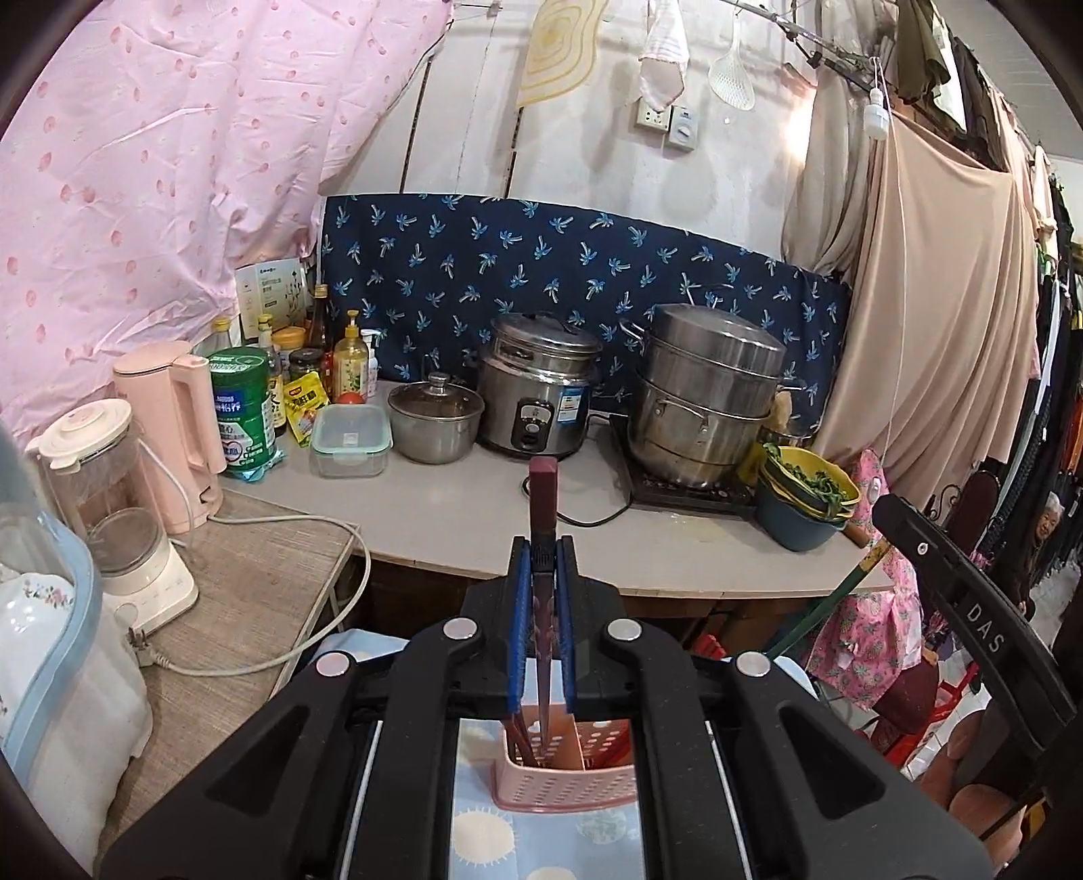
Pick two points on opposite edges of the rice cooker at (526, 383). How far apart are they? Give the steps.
Physical size ≈ 22.6 cm
Endpoints: (479, 378), (591, 392)
Size in the image = √((591 − 479)² + (392 − 378)²) = 113 px
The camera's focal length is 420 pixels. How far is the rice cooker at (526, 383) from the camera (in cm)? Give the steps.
Distance = focal length × physical size / size in the image = 420 × 22.6 / 113 = 84.0 cm
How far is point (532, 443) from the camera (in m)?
0.82
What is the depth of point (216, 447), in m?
0.41
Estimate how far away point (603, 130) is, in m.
0.88
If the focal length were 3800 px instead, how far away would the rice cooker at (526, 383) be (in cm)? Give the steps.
Distance = focal length × physical size / size in the image = 3800 × 22.6 / 113 = 760.0 cm
